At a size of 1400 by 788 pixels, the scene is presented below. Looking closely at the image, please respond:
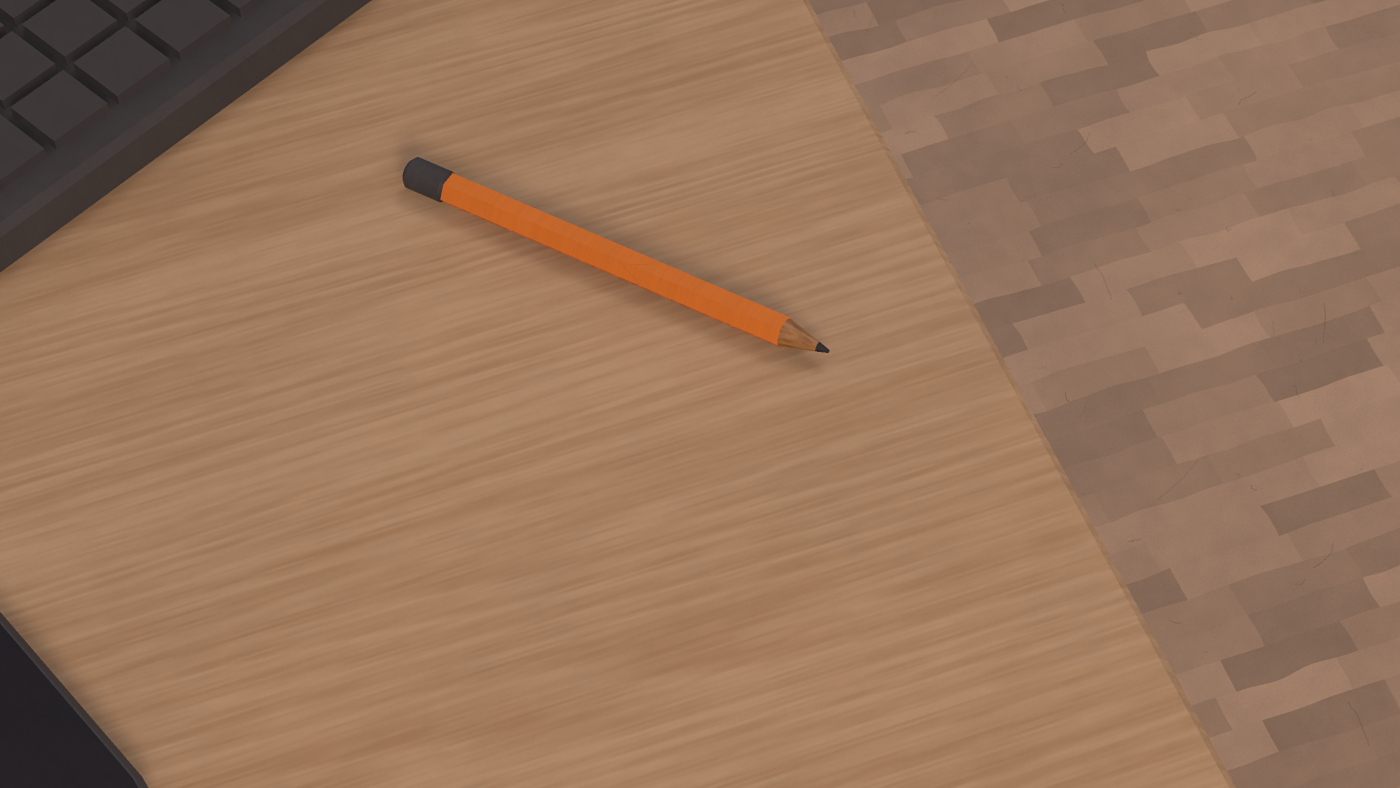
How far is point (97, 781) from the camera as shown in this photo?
67.8 cm

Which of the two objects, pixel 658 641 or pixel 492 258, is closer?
pixel 658 641

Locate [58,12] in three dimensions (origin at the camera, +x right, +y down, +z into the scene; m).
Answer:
(-0.153, -0.091, 0.800)

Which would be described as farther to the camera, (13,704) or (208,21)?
(208,21)

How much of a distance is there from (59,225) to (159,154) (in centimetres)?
3.0

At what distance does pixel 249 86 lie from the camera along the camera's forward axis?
803mm

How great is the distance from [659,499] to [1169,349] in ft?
2.695

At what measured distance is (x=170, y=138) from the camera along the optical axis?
79.1 centimetres

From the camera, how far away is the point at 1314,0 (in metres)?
1.648

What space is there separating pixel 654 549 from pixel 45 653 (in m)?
0.130

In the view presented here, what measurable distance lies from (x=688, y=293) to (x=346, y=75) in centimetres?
11.2

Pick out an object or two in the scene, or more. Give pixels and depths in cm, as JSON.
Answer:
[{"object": "pencil", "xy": [607, 256], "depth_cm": 76.1}]

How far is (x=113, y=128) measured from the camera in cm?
78.1

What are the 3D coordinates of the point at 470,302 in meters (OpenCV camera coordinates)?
(-0.052, -0.021, 0.763)

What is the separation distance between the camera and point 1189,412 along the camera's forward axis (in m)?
1.495

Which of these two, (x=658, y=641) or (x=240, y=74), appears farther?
(x=240, y=74)

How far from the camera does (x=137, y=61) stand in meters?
0.790

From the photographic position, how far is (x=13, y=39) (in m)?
0.795
